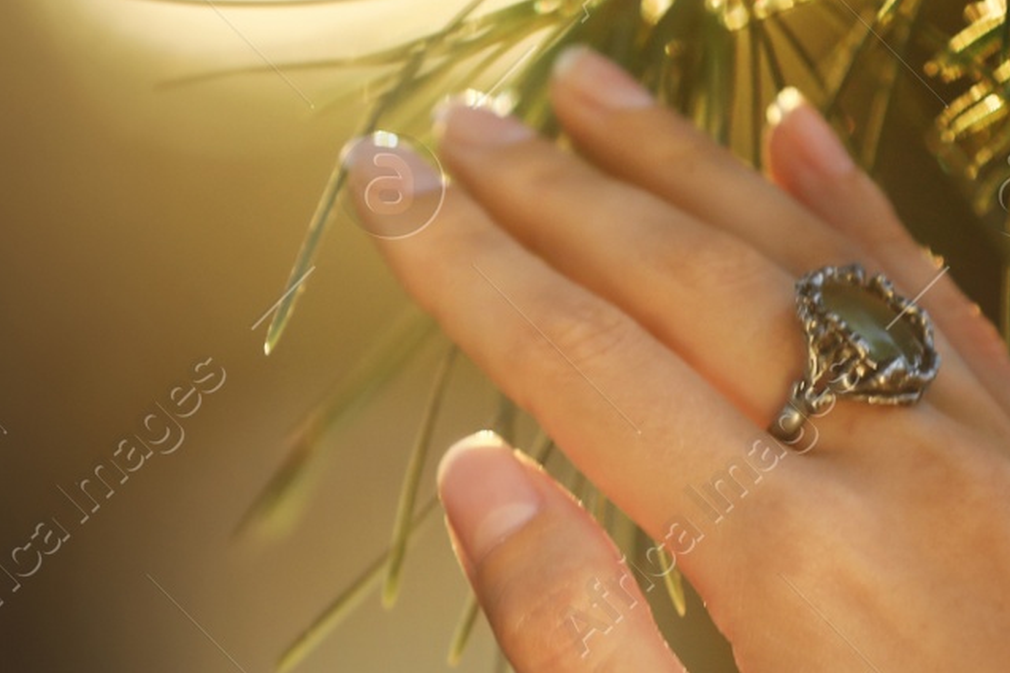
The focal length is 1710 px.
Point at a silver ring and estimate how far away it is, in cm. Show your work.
Position in the image: (855, 348)
Opposite edges: (784, 443), (898, 292)
Size in pixels = sqrt((898 - 784)^2 + (443 - 292)^2) = 189 px
Real size ≈ 2.2 cm
Distance = focal length * real size / size in pixels = 1710 * 2.2 / 189 = 19.9 cm
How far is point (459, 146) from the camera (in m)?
0.205
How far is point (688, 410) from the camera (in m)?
0.194
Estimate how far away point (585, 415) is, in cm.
19.5
